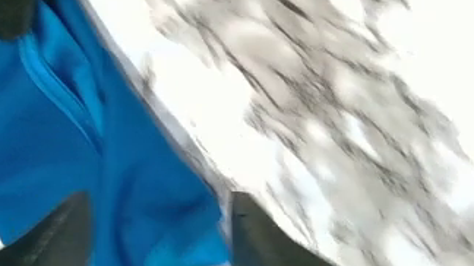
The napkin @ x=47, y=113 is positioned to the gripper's left.
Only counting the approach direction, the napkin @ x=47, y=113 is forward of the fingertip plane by 70 millimetres.
